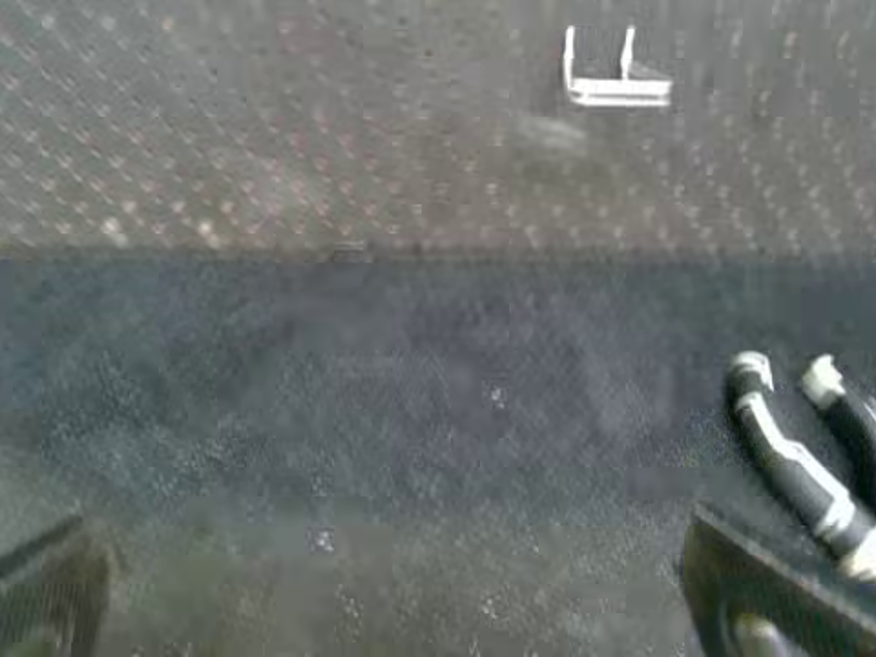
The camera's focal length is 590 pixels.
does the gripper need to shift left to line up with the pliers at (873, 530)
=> no
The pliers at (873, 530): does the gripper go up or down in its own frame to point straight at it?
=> down
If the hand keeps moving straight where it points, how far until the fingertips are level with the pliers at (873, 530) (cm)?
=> 10.8
